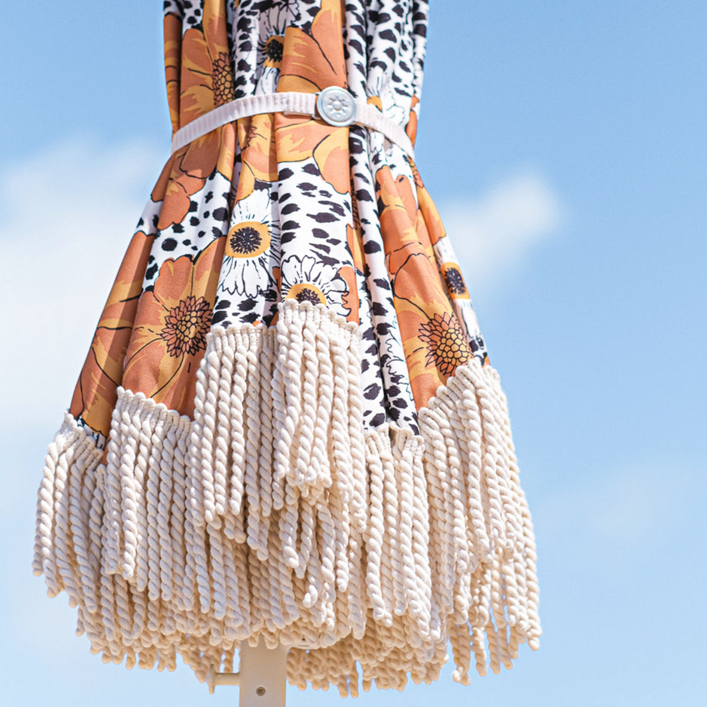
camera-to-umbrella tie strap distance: 124.3 cm.
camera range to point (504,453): 117.0 cm.
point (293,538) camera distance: 110.5 cm.
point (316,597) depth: 110.6 cm.
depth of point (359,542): 113.6 cm.
